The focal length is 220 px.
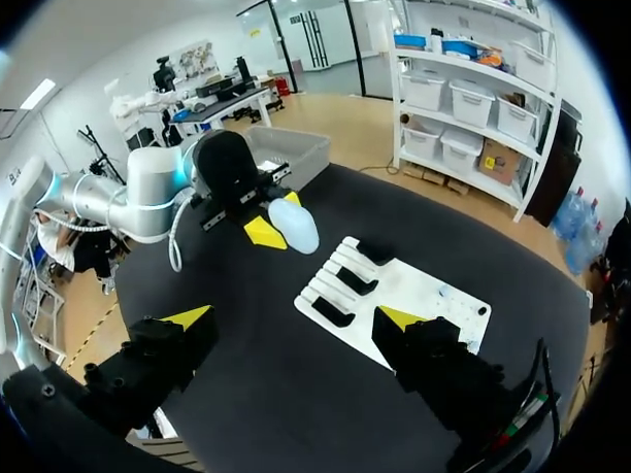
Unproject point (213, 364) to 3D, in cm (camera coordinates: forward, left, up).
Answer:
(28.2, 16.1, -21.0)

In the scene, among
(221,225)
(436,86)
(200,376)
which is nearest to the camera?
(200,376)

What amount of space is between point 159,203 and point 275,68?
195.33 inches

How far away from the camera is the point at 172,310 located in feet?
1.155

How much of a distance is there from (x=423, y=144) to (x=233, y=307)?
165.5 cm

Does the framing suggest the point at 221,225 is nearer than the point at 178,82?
Yes

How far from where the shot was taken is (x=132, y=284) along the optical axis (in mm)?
405

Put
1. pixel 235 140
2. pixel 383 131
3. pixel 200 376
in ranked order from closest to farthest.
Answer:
pixel 235 140 < pixel 200 376 < pixel 383 131

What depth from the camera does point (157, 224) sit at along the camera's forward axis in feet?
1.009

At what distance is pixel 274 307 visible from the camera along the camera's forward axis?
1.110 ft

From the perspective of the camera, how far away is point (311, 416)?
222 mm

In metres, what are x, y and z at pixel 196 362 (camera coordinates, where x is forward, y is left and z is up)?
(0.072, 0.050, -0.055)

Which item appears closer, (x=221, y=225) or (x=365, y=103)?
(x=221, y=225)

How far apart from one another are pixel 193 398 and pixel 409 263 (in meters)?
0.436

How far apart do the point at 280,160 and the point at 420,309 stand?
55.3cm

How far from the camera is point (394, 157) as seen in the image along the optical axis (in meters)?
1.675

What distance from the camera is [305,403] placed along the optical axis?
0.774ft

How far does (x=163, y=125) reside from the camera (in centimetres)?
246.9

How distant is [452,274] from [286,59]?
4.810 metres

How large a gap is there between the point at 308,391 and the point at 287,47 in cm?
490.6

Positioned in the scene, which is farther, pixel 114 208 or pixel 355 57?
pixel 355 57

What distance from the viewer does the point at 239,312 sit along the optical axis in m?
0.338

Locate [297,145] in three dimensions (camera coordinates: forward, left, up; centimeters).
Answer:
(60.0, 5.0, 26.6)
